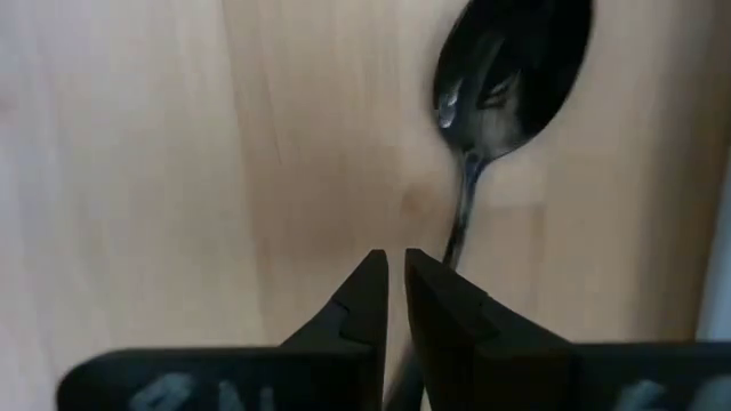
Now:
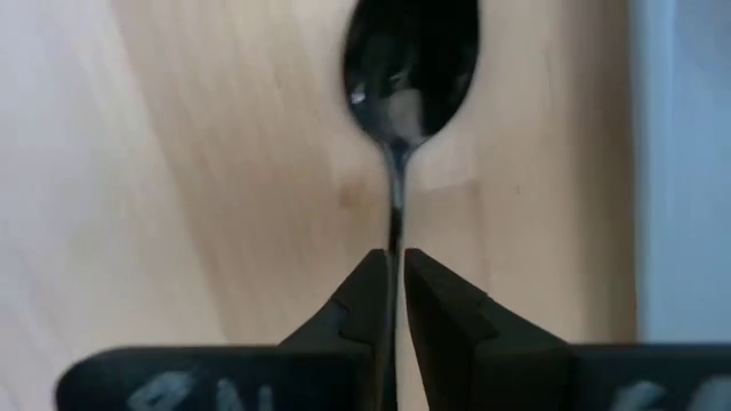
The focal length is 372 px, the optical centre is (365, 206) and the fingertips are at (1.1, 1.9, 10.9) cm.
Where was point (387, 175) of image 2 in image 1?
[457, 184]
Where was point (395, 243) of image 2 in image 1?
[451, 251]
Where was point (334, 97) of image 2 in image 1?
[419, 96]
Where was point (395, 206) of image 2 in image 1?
[460, 216]
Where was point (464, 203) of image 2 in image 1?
[527, 221]
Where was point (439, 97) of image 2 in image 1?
[530, 110]
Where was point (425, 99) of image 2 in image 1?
[512, 113]
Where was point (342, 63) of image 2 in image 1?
[434, 63]
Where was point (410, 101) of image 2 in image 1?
[497, 112]
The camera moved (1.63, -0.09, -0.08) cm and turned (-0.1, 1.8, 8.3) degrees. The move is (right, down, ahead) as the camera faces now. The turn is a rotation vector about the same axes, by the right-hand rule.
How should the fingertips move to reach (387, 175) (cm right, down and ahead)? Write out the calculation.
In image 1: (457, 184)
Lens distortion: small
With the camera's turn undone = (457, 184) rotated by (0.1, -1.8, -8.3) degrees = (441, 171)
Disparity in x = 441 - 387 = 54 px
Pixels from centre = 441 - 365 = 76 px
Depth = (focal length × move right - pixels from centre × move ahead) / disparity = (372 × 1.63 - 76 × (-0.08)) / 54 = (606.36 - (-6.08)) / 54 = 612.44 / 54 = 11.3 cm
Right of the camera = (x - centre x) × depth / focal length = (387 - 365) × 11.3 / 372 = 0.7 cm
Down from the camera = (y - centre y) × depth / focal length = (175 - 206) × 11.3 / 372 = -0.9 cm
Offset = (right, down, depth) - fingertips = (0.7, -0.9, 11.3) - (1.1, 1.9, 10.9) = (-0.4, -2.8, 0.4) cm
Between the fingers? no
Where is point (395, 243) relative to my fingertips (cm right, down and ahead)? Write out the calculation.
In image 1: (451, 251)
Lens distortion: small
With the camera's turn undone = (451, 251) rotated by (0.1, -1.8, -8.3) degrees = (444, 238)
Disparity in x = 444 - 395 = 49 px
Pixels from centre = 444 - 365 = 79 px
Depth = (focal length × move right - pixels from centre × move ahead) / disparity = (372 × 1.63 - 79 × (-0.08)) / 49 = (606.36 - (-6.32)) / 49 = 612.68 / 49 = 12.5 cm
Right of the camera = (x - centre x) × depth / focal length = (395 - 365) × 12.5 / 372 = 1.0 cm
Down from the camera = (y - centre y) × depth / focal length = (243 - 206) × 12.5 / 372 = 1.2 cm
Offset = (right, down, depth) - fingertips = (1.0, 1.2, 12.5) - (1.1, 1.9, 10.9) = (-0.1, -0.7, 1.6) cm
Between the fingers? no
